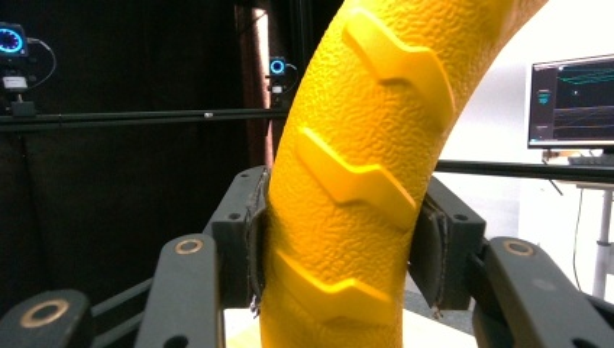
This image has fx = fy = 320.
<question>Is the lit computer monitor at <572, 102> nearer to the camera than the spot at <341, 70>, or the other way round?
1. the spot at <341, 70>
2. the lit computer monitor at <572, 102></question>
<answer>1.</answer>
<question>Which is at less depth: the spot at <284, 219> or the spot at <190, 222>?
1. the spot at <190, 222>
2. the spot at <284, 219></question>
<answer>2.</answer>
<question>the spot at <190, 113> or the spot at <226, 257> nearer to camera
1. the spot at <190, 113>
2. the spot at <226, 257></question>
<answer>2.</answer>
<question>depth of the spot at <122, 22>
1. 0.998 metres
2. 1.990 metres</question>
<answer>1.</answer>
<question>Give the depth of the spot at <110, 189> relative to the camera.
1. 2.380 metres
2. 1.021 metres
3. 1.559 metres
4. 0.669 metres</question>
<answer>2.</answer>
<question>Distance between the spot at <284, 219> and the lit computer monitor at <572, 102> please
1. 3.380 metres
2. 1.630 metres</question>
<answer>2.</answer>
